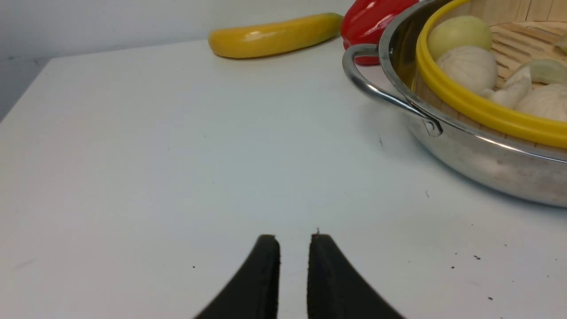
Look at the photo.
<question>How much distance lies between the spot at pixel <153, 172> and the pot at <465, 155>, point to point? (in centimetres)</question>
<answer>roughly 25.2 centimetres</answer>
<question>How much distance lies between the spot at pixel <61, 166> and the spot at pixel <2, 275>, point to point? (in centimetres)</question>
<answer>roughly 11.7 centimetres</answer>
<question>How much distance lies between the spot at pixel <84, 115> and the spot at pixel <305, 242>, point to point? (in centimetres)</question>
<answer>roughly 29.6 centimetres</answer>
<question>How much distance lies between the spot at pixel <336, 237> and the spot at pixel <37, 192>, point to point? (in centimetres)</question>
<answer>roughly 25.9 centimetres</answer>
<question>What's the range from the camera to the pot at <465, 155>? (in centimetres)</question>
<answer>roughly 27.1 centimetres</answer>
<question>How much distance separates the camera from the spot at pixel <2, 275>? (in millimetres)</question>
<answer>roughly 283 millimetres</answer>
